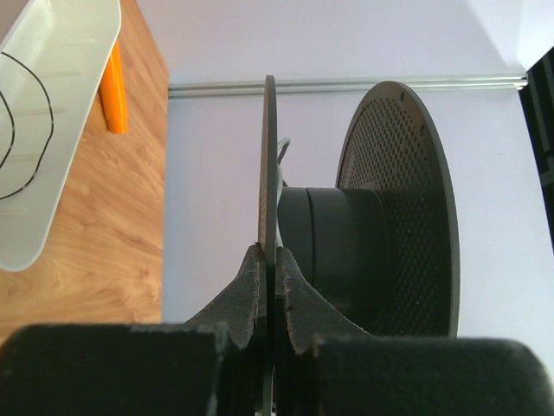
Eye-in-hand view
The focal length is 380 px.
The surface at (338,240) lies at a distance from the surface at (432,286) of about 5.2 cm.
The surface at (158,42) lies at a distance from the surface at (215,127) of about 24.4 cm.
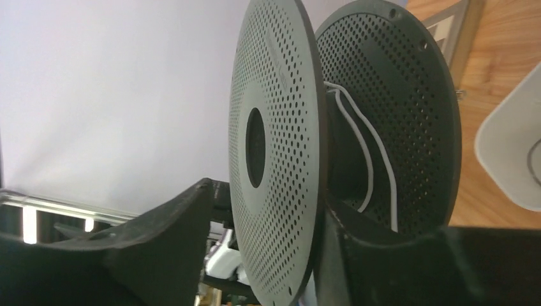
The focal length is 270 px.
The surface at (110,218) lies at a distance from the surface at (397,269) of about 90.5 cm.
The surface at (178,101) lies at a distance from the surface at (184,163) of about 17.6 cm.
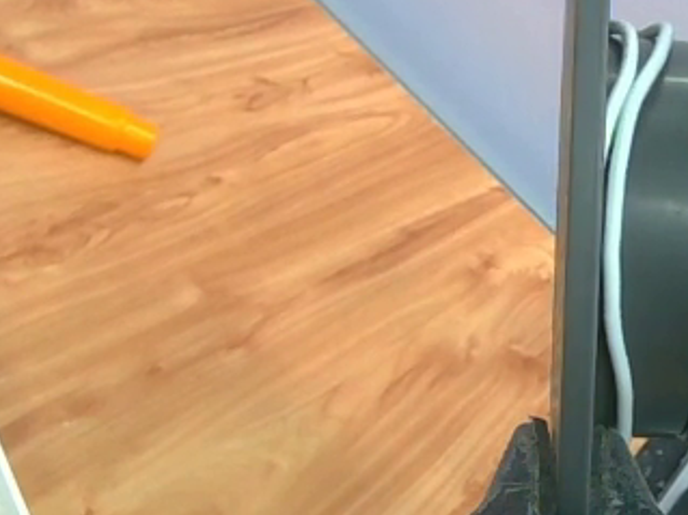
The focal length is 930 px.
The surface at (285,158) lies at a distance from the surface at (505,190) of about 22.1 cm.
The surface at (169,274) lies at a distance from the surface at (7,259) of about 9.3 cm.
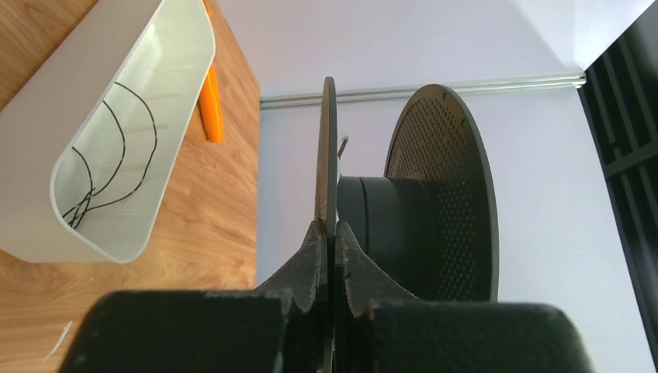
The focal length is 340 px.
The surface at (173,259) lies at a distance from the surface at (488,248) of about 43.8 cm.
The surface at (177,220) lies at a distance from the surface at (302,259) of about 43.6 cm.
